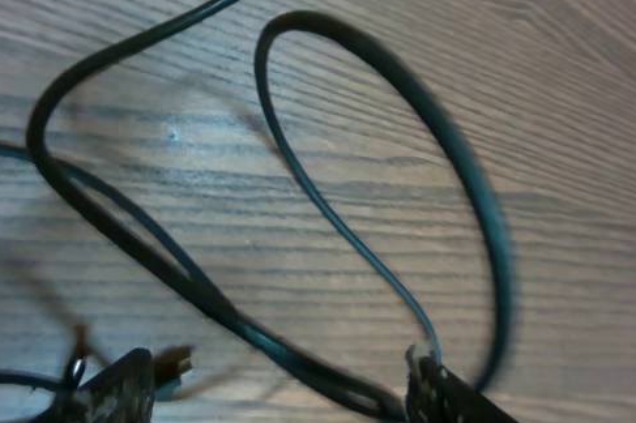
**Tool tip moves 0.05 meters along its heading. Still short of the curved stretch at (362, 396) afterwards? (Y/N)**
Y

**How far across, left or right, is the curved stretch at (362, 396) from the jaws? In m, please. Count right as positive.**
+0.039

